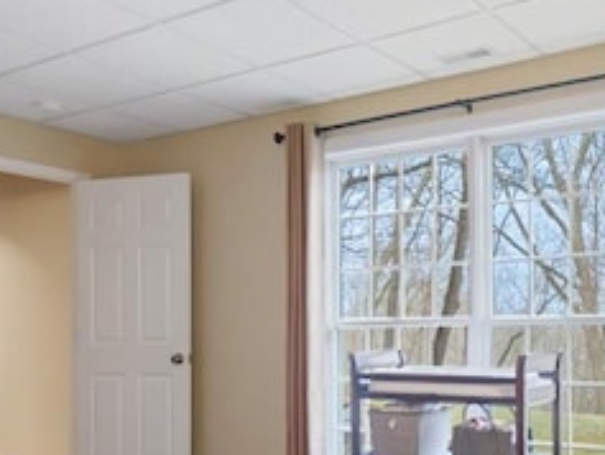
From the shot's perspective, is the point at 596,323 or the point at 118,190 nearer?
the point at 596,323

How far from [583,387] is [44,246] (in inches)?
166

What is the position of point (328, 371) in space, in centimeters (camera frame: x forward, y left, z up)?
(451, -16, -87)

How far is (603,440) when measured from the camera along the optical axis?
3.48 meters

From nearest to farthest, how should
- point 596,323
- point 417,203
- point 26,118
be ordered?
point 596,323
point 417,203
point 26,118

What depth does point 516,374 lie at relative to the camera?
3150mm

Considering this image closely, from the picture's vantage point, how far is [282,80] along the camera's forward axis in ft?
14.2

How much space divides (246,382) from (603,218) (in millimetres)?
2420

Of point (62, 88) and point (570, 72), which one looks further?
point (62, 88)

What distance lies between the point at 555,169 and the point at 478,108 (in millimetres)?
517

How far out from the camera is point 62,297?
602 centimetres

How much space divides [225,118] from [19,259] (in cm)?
230

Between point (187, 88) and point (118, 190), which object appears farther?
point (118, 190)

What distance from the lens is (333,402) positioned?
452cm

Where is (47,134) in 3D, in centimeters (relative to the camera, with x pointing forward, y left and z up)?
(541, 160, 56)

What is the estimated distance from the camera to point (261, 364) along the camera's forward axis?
15.6ft

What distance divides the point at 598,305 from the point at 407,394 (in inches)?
41.2

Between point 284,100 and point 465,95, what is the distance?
1.14 metres

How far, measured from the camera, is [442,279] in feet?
13.6

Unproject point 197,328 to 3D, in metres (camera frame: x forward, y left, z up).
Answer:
(5.16, 0.67, -0.68)

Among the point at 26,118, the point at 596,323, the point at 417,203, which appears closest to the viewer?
the point at 596,323

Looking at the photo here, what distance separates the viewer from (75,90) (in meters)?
4.64

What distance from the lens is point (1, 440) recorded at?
6284mm
